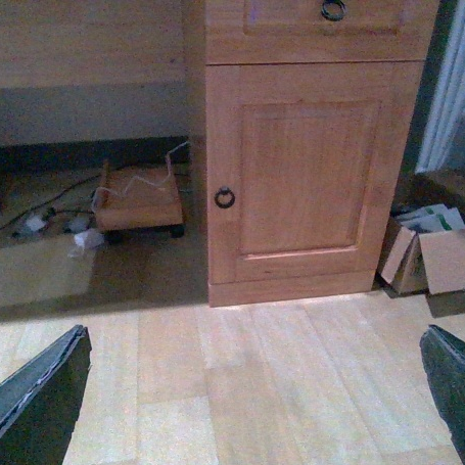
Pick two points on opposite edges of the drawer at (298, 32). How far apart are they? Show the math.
Physical span: about 40.3 cm
Endpoints: (206, 32), (431, 32)
Span in pixels = 431 - 206 = 225 px
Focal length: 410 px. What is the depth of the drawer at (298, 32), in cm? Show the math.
Depth = focal length * physical span / span in pixels = 410 * 40.3 / 225 = 73.4 cm
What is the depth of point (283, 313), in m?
0.937
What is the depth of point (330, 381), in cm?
76.7
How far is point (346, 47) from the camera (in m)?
0.706
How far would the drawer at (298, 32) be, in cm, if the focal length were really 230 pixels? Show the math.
Depth = focal length * physical span / span in pixels = 230 * 40.3 / 225 = 41.2 cm
